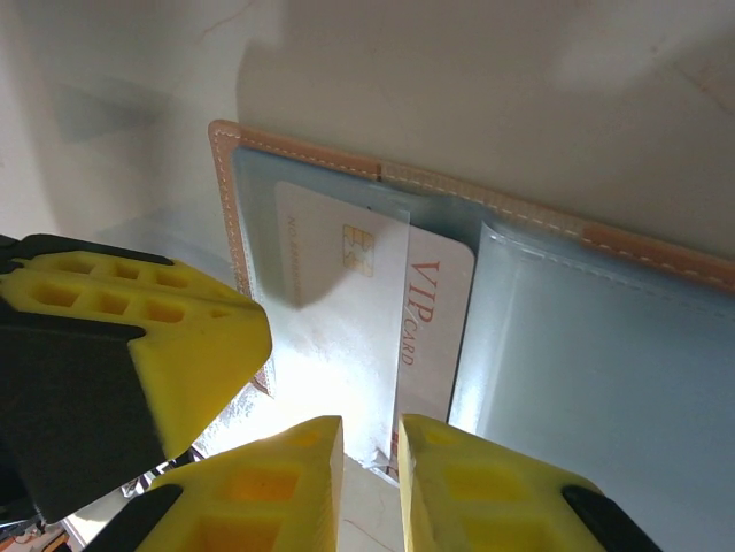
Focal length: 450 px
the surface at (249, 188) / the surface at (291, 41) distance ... 1.7 inches
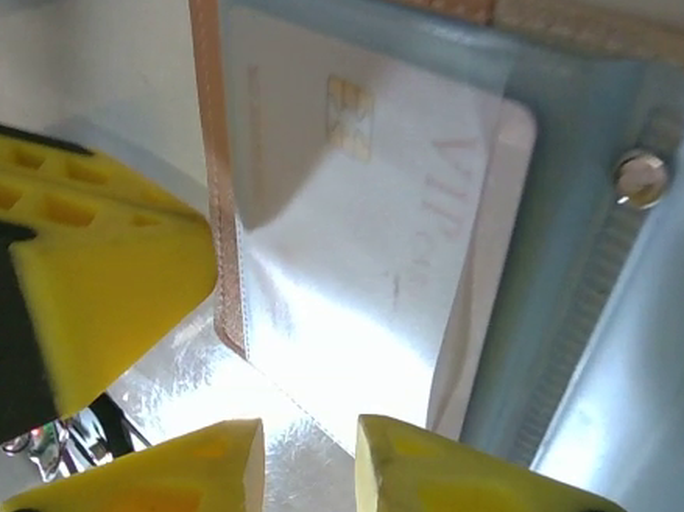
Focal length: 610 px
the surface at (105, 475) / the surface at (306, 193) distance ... 2.4 inches
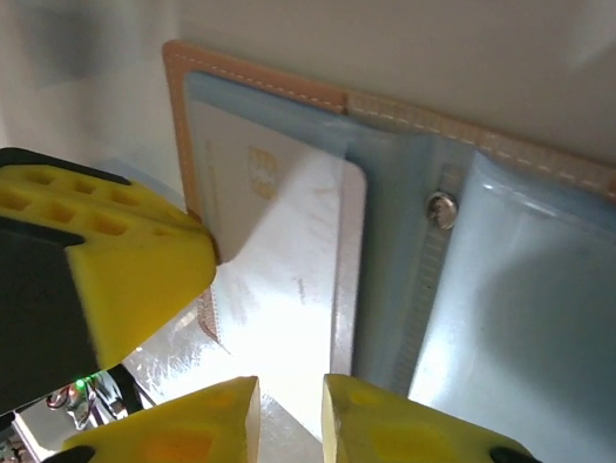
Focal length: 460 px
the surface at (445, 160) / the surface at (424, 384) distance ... 2.1 inches
